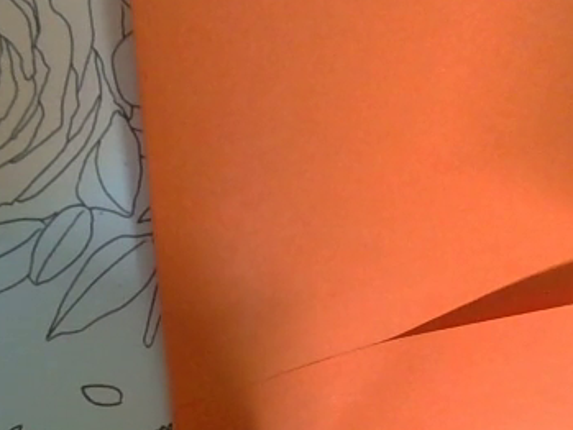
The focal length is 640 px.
Calculate the distance from the spot at 58,56 to the spot at 325,41. (Unit: cm) Roughly is fine.

3

Could you work out the distance between the spot at 343,201 and the spot at 2,411 in cm? Roughly is fine.

5

Depth reading at the spot at 383,425 in cm? Roughly is fine.

10

How far does the spot at 375,288 lie from the point of view of this shot in cm? Roughly is fine.

10

I want to know how far the spot at 58,56 is from the camera. (Unit: cm) Roughly is fine.

8

How long would a straight line from the spot at 383,425 to the spot at 302,92 be in cm? Roughly is fine.

5

How far does the camera sit from the spot at 2,411 in cm? Roughly is fine.

8

Can you tell how far the spot at 343,201 is from the camera in cm? Roughly is fine.

9

